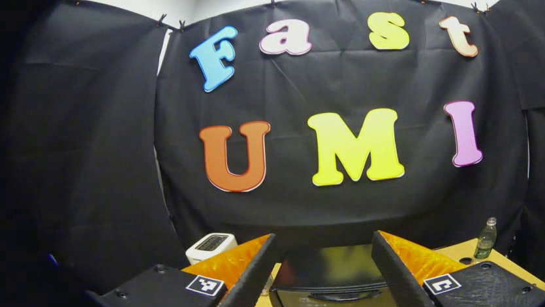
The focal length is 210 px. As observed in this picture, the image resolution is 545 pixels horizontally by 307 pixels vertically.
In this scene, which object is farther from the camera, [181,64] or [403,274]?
[181,64]

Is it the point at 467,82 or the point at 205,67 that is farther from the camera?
the point at 205,67

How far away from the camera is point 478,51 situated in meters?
0.51

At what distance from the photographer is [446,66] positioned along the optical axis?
23.05 inches

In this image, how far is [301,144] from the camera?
74.8 cm

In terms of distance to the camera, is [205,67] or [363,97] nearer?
[363,97]

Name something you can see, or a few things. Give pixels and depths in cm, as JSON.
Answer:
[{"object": "white toaster", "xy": [211, 246], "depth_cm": 62.4}, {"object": "bottle", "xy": [486, 238], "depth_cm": 29.8}, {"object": "closed electric oven", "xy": [333, 288], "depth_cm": 31.9}]

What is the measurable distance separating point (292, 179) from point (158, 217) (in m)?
0.67

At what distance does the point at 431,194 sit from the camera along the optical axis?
0.59 meters

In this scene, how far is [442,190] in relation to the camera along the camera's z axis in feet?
1.90

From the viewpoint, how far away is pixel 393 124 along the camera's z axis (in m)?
0.66

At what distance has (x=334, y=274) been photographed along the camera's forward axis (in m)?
0.37

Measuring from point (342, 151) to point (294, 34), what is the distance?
620mm

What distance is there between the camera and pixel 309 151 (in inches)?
29.04

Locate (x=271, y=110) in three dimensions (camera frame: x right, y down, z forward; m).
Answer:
(-0.009, -0.187, 0.797)

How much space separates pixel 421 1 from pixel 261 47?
3.024 feet

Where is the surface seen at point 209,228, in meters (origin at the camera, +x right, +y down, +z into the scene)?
(-0.293, 0.368, 0.839)

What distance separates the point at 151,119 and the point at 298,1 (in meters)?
0.95
